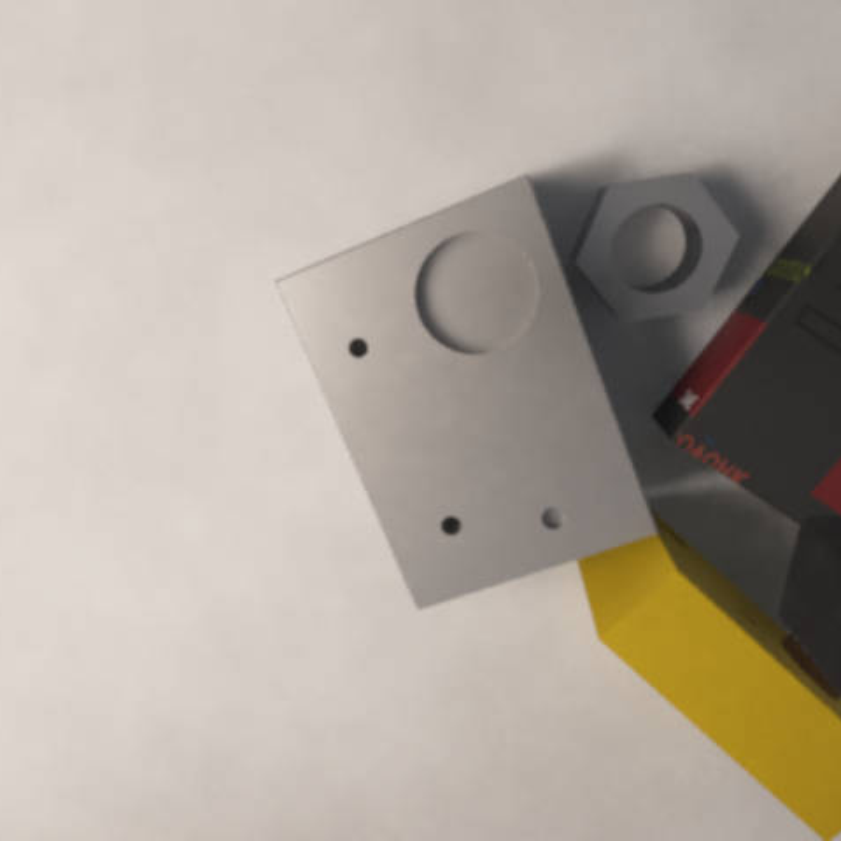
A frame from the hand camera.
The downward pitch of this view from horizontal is 75 degrees.
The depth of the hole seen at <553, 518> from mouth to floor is 0.3 cm.
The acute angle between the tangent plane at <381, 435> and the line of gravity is 90 degrees.
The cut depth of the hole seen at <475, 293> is 0.4 cm.
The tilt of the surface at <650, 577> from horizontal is 90 degrees.
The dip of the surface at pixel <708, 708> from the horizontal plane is 0 degrees.
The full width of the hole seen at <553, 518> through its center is 0.6 cm.
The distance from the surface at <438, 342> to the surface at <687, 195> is 6.7 cm.
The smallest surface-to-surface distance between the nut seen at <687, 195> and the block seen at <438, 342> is 0.5 cm.
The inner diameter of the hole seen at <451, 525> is 0.5 cm.
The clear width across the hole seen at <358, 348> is 0.5 cm.
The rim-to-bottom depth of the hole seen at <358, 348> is 0.8 cm.
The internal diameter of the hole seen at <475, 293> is 2.7 cm.
